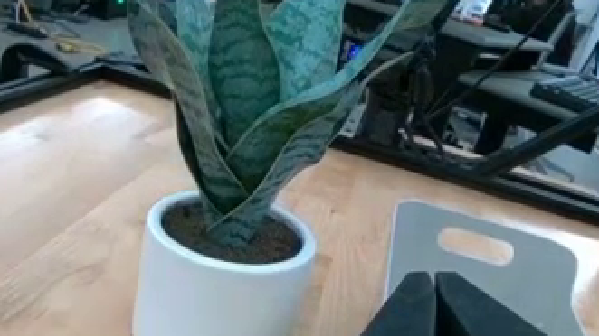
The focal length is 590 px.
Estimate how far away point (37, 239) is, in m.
0.40
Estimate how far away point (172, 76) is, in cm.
26.2
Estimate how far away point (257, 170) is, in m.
0.30
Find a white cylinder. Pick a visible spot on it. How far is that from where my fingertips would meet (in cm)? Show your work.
Where the fingertips would meet: at (428, 291), depth ~ 11.0 cm
White cylinder: at (218, 308), depth ~ 30.1 cm
Forward = object depth - fingertip depth = 30.1 - 11.0 = 19.1 cm
Right of the fingertips ~ -9.0 cm
Down from the fingertips ~ 4.2 cm
Straight-line distance = sqrt(forward**2 + right**2 + down**2) = sqrt(19.1**2 + (-9.0)**2 + 4.2**2) = 21.5 cm
